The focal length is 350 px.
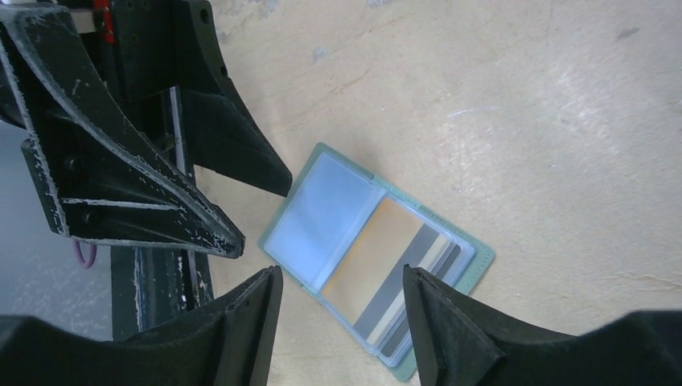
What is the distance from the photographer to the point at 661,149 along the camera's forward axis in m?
0.19

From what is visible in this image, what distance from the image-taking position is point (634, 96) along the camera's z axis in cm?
20.2

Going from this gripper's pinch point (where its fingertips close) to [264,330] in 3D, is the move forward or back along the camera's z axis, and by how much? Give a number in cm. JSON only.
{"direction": "back", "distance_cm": 3.4}

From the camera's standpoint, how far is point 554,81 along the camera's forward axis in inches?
8.83

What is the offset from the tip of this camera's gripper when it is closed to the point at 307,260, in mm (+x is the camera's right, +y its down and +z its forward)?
(-28, 13, 122)

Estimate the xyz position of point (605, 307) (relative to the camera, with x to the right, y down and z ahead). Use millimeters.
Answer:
(139, 60, 186)

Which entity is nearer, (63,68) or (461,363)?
(461,363)

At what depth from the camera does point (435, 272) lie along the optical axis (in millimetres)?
220

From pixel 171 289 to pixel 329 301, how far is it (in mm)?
192

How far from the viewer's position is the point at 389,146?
271 millimetres

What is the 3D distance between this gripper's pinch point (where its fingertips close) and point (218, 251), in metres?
0.07

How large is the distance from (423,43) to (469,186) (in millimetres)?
125

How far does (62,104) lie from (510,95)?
244 millimetres

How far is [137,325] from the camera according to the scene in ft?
1.17

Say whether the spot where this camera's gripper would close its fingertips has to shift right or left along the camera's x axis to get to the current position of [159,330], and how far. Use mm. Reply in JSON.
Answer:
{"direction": "left", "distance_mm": 39}

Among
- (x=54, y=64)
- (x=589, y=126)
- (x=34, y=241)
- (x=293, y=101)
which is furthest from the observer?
(x=34, y=241)

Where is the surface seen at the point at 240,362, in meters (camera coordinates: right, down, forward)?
(-0.027, 0.041, 0.087)

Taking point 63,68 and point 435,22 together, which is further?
point 435,22

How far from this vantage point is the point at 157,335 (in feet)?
0.23

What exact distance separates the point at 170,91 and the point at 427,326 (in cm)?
19.2

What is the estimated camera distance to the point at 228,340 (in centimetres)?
7.8

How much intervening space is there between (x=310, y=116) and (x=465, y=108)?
0.446ft

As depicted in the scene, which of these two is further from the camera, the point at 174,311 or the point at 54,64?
the point at 174,311

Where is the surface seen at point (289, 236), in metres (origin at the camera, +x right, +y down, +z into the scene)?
(-0.046, 0.032, 0.279)

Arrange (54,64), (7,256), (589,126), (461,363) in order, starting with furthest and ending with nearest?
(7,256), (589,126), (54,64), (461,363)

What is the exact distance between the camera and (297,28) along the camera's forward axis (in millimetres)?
352

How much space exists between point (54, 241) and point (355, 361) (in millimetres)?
478
